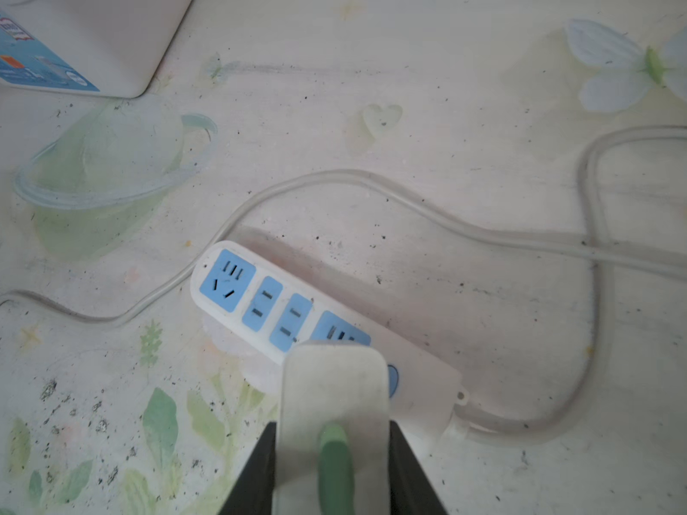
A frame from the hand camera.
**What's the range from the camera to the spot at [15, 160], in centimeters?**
About 34.9 centimeters.

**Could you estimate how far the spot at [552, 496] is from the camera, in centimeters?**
About 15.9 centimeters.

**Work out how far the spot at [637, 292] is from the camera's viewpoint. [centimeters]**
About 18.1 centimeters.

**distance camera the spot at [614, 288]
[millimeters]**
About 184 millimeters.

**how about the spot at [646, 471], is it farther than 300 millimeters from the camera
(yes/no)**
No.

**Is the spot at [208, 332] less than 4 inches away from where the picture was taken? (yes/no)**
No.

